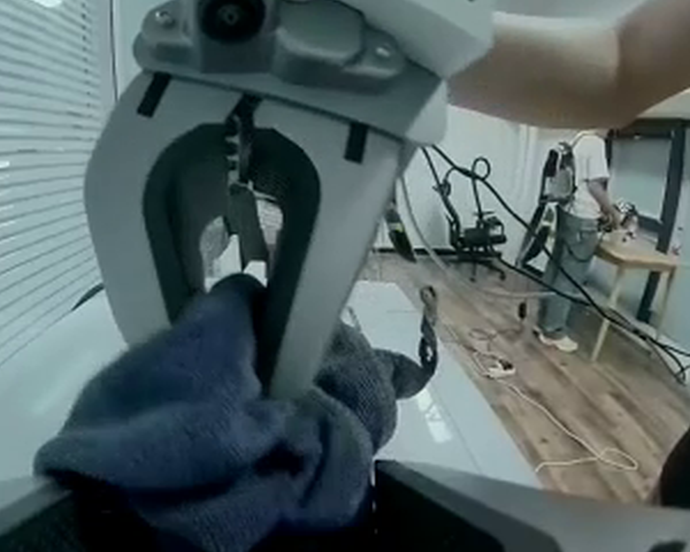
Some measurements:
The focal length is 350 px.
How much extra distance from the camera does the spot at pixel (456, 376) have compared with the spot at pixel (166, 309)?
11.3 centimeters
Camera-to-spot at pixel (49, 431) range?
11.4 centimeters
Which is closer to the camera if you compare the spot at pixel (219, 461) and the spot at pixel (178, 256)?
the spot at pixel (219, 461)
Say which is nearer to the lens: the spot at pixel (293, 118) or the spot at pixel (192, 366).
the spot at pixel (192, 366)
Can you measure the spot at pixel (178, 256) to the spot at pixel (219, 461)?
6.7 centimeters
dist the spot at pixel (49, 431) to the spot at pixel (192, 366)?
10.9 centimeters
